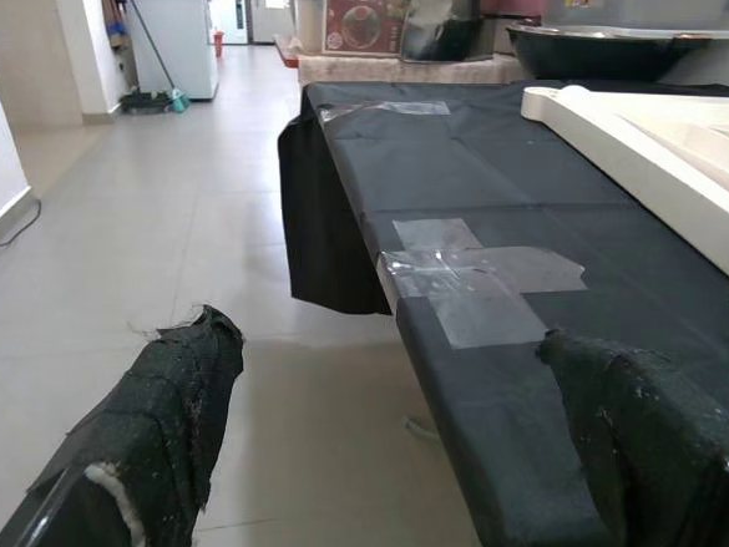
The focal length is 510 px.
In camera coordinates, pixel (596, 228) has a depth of 37.9 cm.
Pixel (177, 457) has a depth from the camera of 7.2 cm.
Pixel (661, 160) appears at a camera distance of 42.6 cm.
